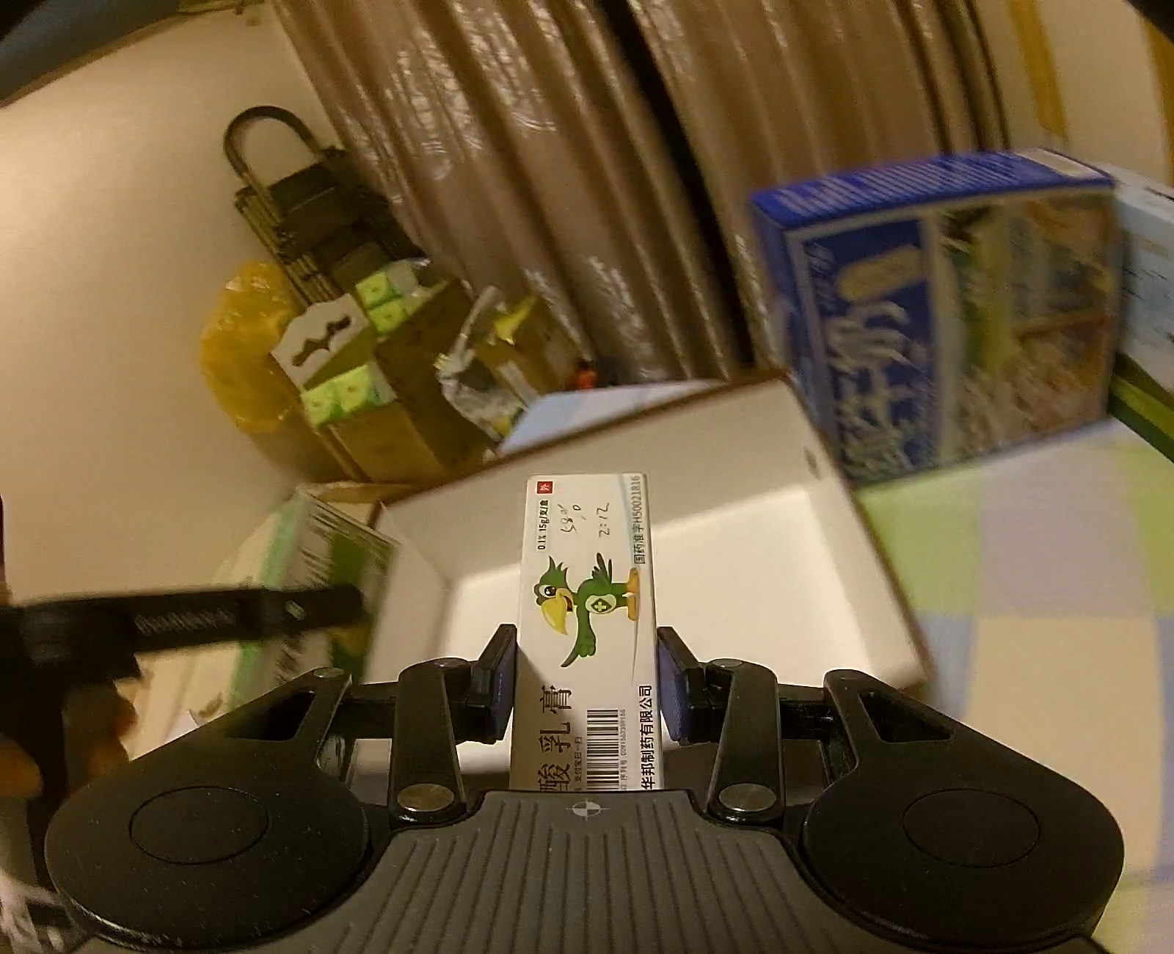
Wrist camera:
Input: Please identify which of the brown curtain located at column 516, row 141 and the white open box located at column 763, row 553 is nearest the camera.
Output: white open box
